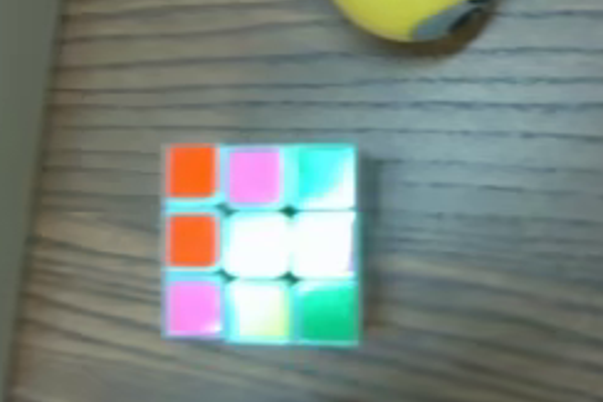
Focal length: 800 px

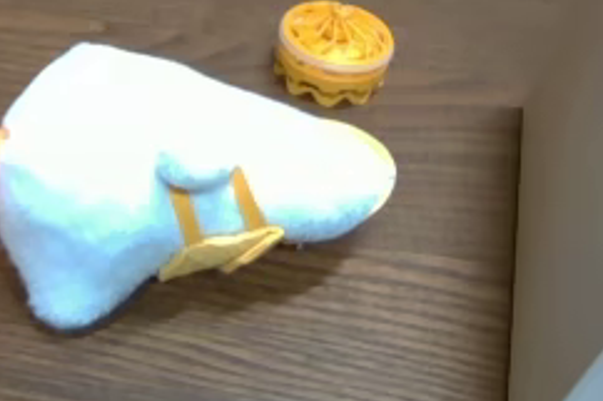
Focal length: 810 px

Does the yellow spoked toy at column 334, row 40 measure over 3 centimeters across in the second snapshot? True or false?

true

